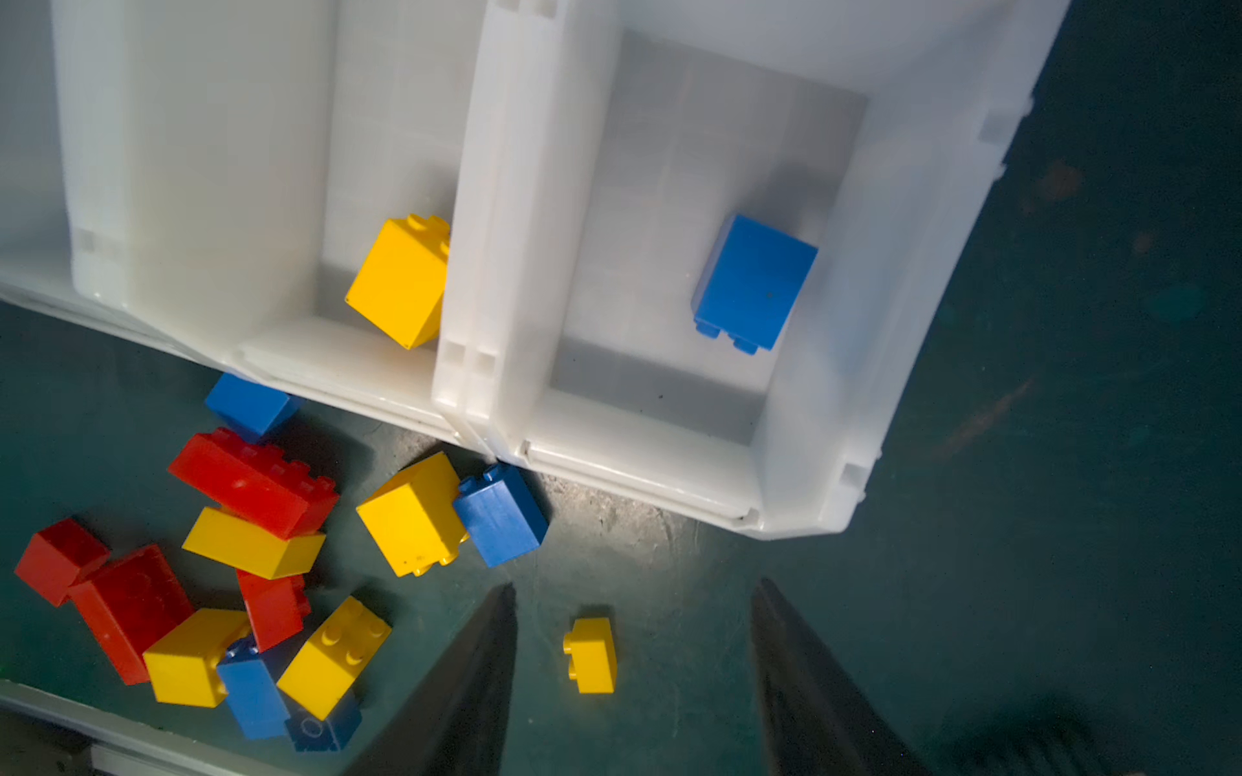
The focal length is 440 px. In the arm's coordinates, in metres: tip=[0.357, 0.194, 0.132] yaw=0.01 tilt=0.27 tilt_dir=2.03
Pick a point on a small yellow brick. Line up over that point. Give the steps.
Small yellow brick: at (590, 655)
Where the gripper would land: (644, 433)
Error right in the image ≈ -0.028 m
Error up in the image ≈ -0.123 m
Image right, in the arm's axes = (cos(yaw), sin(yaw)) = (cos(0.01), sin(0.01)) = (1.000, 0.010)
Image up, in the arm's axes = (-sin(yaw), cos(yaw)) = (-0.010, 1.000)
Move = error right × image right + error up × image up = -0.028 × (1.000, 0.010) + (-0.123) × (-0.010, 1.000) = (-0.027, -0.123) m
Goal = tip + move = (0.357, 0.194) + (-0.027, -0.123) = (0.330, 0.071) m
Distance to move = √((-0.027)² + (-0.123)²) = 0.126 m
Lined up before moving (within 0.02 m)? 0.126 ≥ 0.02, so no
